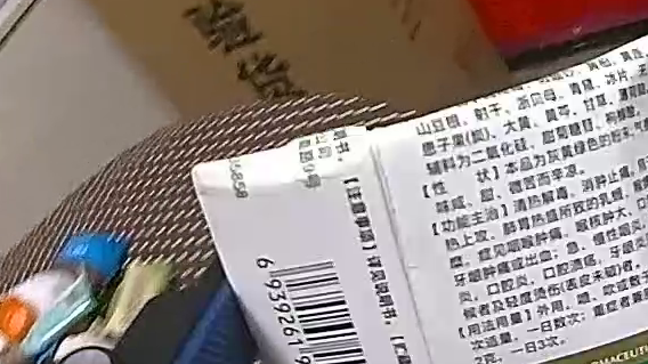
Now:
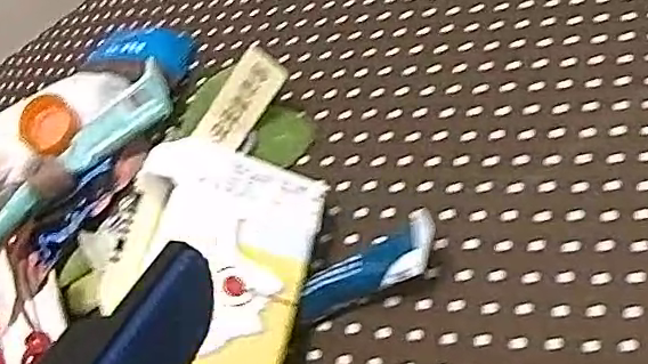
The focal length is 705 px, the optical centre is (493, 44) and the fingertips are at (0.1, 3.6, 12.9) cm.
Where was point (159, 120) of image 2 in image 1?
[89, 312]
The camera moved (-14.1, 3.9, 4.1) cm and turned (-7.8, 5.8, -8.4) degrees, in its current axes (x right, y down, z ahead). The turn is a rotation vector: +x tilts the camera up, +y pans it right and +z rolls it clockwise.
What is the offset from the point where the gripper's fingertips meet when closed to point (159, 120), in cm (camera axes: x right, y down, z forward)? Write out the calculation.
In image 1: (89, 312)
Lens distortion: too large to triangulate
Depth by eye ≈ 29.6 cm
Right of the camera ≈ -15.3 cm
Down from the camera ≈ 3.5 cm
Offset = (right, down, depth) - fingertips = (-15.3, 3.5, 29.6) - (0.1, 3.6, 12.9) = (-15.4, -0.1, 16.7) cm
Is that point where the fingertips would close? no
